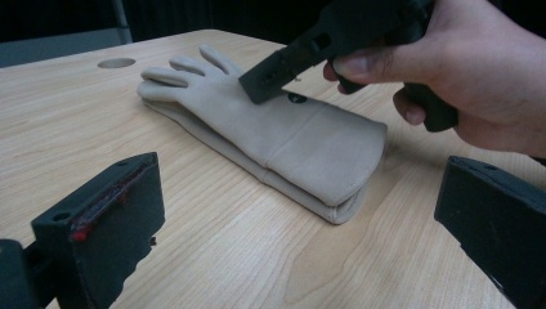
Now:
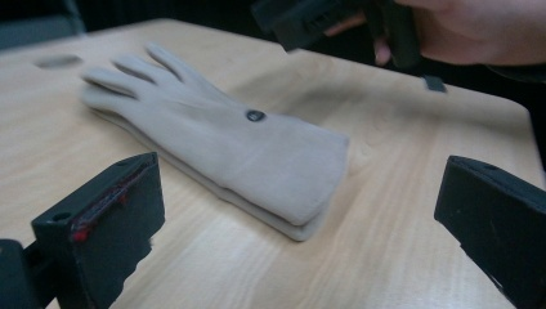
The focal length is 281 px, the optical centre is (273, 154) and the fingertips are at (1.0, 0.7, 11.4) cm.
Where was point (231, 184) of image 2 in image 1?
[272, 165]
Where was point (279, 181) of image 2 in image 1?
[317, 162]
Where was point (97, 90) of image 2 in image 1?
[152, 84]
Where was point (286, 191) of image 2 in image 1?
[323, 172]
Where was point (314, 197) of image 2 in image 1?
[350, 180]
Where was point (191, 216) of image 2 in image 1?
[235, 195]
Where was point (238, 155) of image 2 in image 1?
[280, 136]
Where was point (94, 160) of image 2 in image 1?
[149, 144]
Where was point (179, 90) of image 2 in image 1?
[225, 80]
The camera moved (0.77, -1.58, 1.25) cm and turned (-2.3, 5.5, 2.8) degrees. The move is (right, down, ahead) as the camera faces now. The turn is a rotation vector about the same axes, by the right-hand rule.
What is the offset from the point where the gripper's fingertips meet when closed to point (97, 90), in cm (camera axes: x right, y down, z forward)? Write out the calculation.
In image 1: (152, 84)
Lens distortion: small, but the shift is too small to rely on once the turn is undone
Depth by eye ≈ 24.6 cm
Right of the camera ≈ -15.6 cm
Down from the camera ≈ -5.7 cm
From the fingertips = (right, down, depth) − fingertips = (-15.6, -5.7, 24.6) − (1.0, 0.7, 11.4) = (-16.6, -6.4, 13.2) cm
Between the fingers? no
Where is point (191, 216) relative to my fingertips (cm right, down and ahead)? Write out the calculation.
In image 1: (235, 195)
Lens distortion: small
Corrected for the turn = (235, 195) rotated by (2.3, -5.5, -2.8) degrees = (209, 187)
Shift in y = 187 − 216 = -29 px
Pixels from centre = 187 − 154 = 33 px
Depth = (focal length × move down − pixels from centre × move ahead) / shift = (281 × (-1.58) − 33 × 1.25) / (-29) = (-443.98 − 41.25) / (-29) = -485.23 / (-29) = 16.7 cm
Right of the camera = (x − centre x) × depth / focal length = (191 − 273) × 16.7 / 281 = -4.9 cm
Down from the camera = (y − centre y) × depth / focal length = (216 − 154) × 16.7 / 281 = 3.7 cm
From the fingertips = (right, down, depth) − fingertips = (-4.9, 3.7, 16.7) − (1.0, 0.7, 11.4) = (-5.9, 3.0, 5.3) cm
Between the fingers? no
